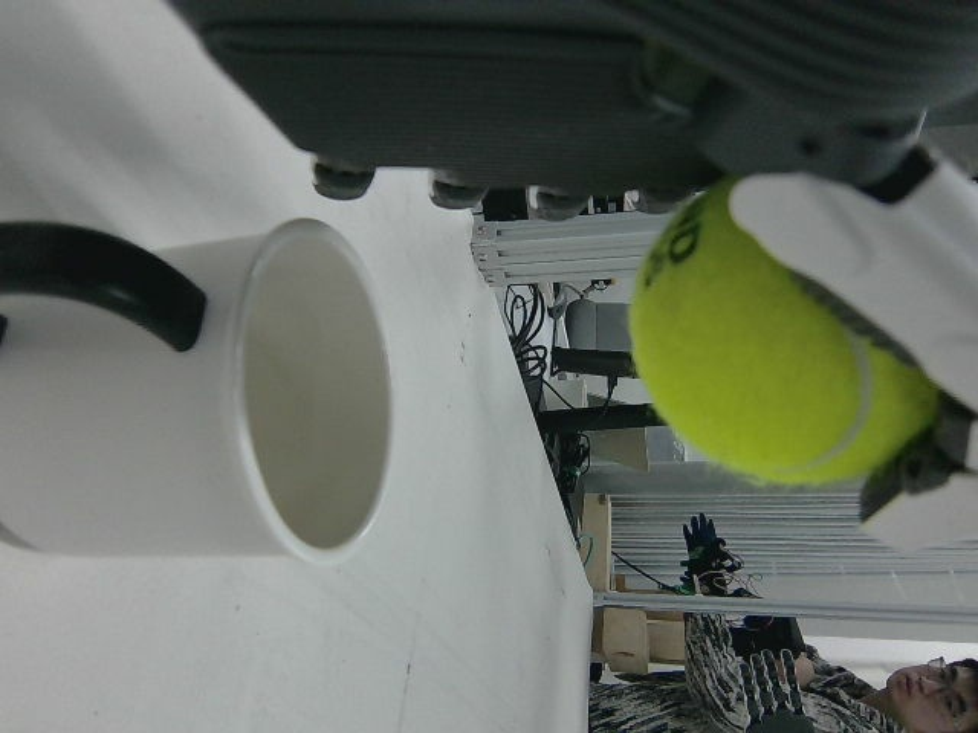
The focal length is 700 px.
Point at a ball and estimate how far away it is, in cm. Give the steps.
Position in the image: (780, 390)
Opposite edges: (651, 252), (868, 472)
Size in pixels = sqrt((868 - 651)^2 + (472 - 252)^2) = 309 px
Physical size ≈ 5.7 cm
Distance from the camera = focal length * physical size / size in pixels = 700 * 5.7 / 309 = 12.9 cm
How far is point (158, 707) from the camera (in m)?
0.260
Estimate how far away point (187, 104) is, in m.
0.276
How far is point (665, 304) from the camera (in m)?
0.126
